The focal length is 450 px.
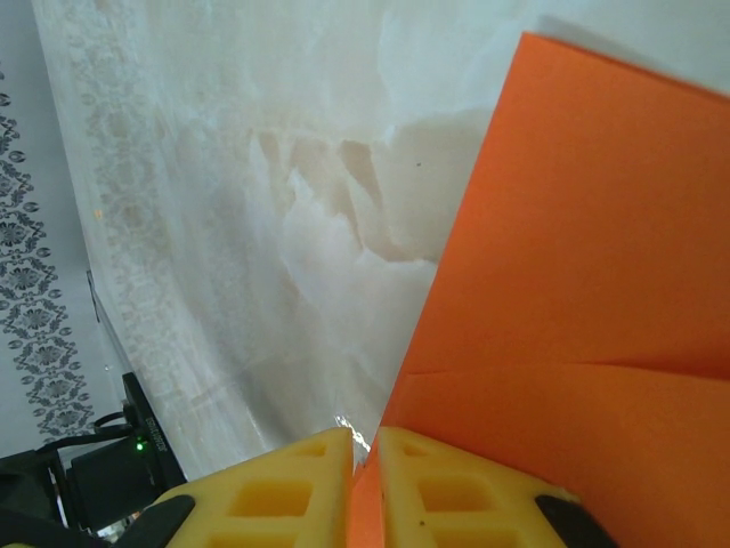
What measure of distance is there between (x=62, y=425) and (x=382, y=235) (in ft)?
2.491

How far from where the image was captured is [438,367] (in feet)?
0.258

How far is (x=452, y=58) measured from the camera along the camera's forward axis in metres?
0.064

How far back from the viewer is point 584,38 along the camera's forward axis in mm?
50

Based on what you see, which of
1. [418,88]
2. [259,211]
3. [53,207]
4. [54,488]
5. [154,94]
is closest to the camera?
[418,88]

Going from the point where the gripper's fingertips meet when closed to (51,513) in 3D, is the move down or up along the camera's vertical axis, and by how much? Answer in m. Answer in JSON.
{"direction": "down", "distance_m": 0.131}

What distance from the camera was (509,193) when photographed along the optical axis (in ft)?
0.198

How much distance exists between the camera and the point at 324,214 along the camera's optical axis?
100 mm

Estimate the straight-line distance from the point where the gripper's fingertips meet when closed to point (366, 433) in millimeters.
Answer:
15

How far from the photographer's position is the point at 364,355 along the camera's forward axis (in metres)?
0.101

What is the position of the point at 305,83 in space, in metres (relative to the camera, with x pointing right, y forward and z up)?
(-0.013, 0.094, 0.041)

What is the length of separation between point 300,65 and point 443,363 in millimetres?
68

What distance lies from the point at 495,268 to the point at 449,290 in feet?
0.033

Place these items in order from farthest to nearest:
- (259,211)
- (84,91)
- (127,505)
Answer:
(127,505) > (84,91) > (259,211)

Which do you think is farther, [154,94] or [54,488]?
[54,488]

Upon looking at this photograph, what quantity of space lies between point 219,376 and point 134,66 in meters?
0.139

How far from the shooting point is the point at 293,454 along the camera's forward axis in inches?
3.00

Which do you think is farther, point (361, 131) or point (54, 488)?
point (54, 488)

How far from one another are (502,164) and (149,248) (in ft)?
0.763

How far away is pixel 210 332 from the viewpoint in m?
0.191

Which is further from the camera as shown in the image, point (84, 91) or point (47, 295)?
point (47, 295)

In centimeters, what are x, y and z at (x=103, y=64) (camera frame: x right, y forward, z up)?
(-14.1, 23.8, 11.5)

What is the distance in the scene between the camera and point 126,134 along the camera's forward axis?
9.15 inches

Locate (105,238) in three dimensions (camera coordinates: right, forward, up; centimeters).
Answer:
(-21.6, 37.0, 3.4)

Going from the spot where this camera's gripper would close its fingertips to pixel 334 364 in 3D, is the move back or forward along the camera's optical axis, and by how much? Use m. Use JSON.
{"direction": "forward", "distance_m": 0.019}

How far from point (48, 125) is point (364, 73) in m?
0.549

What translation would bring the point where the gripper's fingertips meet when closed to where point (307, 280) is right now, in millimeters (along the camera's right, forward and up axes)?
(-15, 20, 35)
